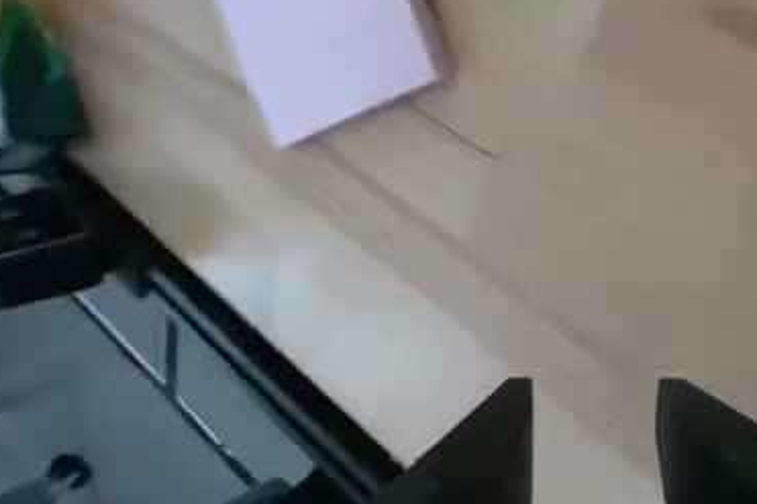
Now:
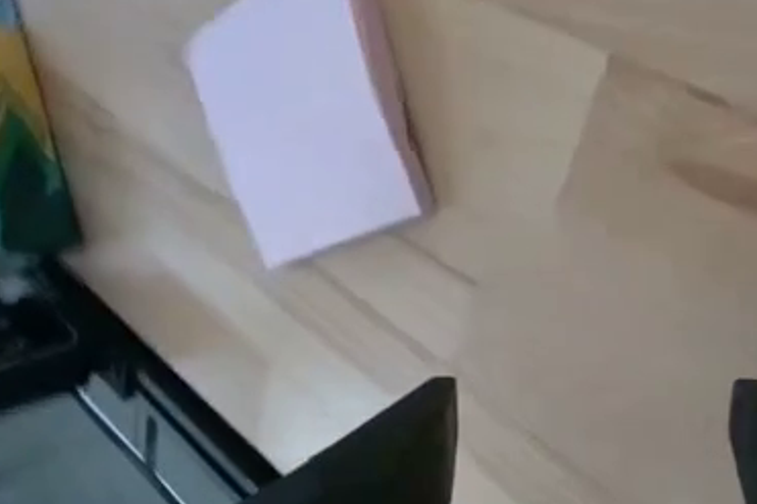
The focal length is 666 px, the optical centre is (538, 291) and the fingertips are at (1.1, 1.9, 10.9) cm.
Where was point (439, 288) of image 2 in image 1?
[456, 163]
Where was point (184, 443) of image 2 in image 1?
[204, 343]
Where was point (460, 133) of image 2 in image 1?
out of view
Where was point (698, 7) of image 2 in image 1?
out of view
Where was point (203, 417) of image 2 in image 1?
[220, 315]
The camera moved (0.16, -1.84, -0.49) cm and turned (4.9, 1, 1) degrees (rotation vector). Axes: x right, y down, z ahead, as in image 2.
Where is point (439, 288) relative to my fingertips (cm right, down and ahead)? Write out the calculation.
In image 1: (456, 163)
Lens distortion: small
With the camera's turn undone = (456, 163) rotated by (-4.9, -1, -1) degrees = (444, 223)
Shift in y = 223 − 288 = -65 px
Pixels from centre = 223 − 291 = -68 px
Depth = (focal length × move down − pixels from centre × move ahead) ÷ shift = (666 × (-1.84) − (-68) × (-0.49)) ÷ (-65) = (-1225.44 − 33.32) ÷ (-65) = -1258.76 ÷ (-65) = 19.4 cm
Right of the camera = (x − centre x) × depth ÷ focal length = (439 − 538) × 19.4 ÷ 666 = -2.9 cm
Down from the camera = (y − centre y) × depth ÷ focal length = (288 − 291) × 19.4 ÷ 666 = -0.1 cm
From the fingertips = (right, down, depth) − fingertips = (-2.9, -0.1, 19.4) − (1.1, 1.9, 10.9) = (-4.0, -2.0, 8.5) cm
Between the fingers? no
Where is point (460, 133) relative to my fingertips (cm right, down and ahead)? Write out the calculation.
In image 1: out of view, so can't triangulate
Depth ≈ 17.1 cm
Right of the camera = (x − centre x) × depth ÷ focal length = (460 − 538) × 17.1 ÷ 666 = -2.0 cm
Down from the camera = (y − centre y) × depth ÷ focal length = (133 − 291) × 17.1 ÷ 666 = -4.1 cm
From the fingertips = (right, down, depth) − fingertips = (-2.0, -4.1, 17.1) − (1.1, 1.9, 10.9) = (-3.1, -6.0, 6.2) cm
Between the fingers? no
